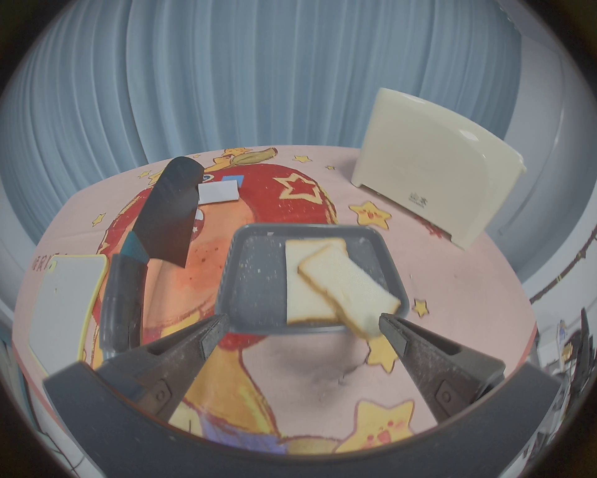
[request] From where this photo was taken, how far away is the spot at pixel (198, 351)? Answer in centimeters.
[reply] 6.3 centimeters
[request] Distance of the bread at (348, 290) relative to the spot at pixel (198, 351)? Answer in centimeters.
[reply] 10.6 centimeters
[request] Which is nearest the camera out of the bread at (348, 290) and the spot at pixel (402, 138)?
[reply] The bread at (348, 290)
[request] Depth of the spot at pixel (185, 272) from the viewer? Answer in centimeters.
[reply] 13.9 centimeters
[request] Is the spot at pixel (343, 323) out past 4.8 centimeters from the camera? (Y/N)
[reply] Y
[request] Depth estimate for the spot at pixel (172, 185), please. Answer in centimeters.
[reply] 14.2 centimeters
